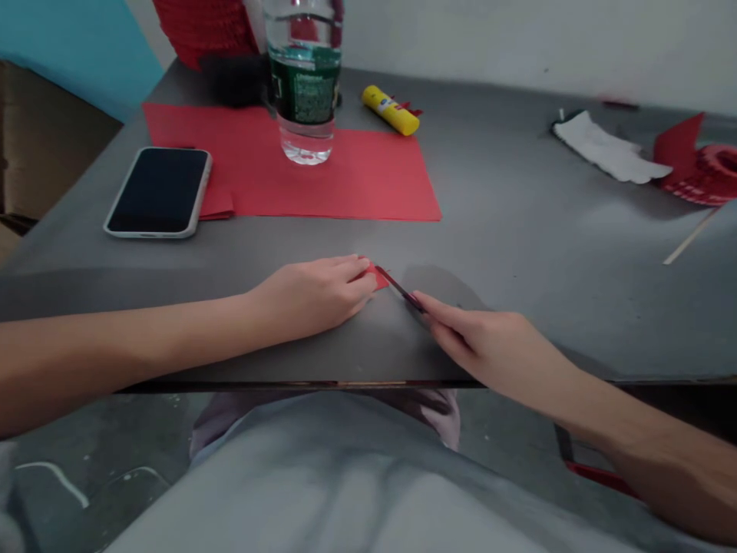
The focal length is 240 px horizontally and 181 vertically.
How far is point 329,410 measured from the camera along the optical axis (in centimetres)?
30.9

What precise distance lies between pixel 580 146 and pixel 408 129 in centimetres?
31.1

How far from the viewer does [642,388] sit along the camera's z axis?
10.53 inches

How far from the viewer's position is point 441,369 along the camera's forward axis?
224mm

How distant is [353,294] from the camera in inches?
7.11

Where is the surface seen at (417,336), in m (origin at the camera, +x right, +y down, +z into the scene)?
(0.046, 0.076, 0.234)

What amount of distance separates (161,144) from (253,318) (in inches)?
12.42

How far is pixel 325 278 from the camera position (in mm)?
174

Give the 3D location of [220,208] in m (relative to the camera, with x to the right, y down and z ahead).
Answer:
(-0.157, -0.095, 0.241)

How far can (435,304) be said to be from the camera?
209mm

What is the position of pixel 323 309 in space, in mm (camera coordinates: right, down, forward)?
(-33, 32, 171)

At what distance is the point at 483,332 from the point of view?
0.170 metres

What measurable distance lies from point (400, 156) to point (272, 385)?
1.307 feet

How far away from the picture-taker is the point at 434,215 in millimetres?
311

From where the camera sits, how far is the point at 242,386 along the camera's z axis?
192 mm
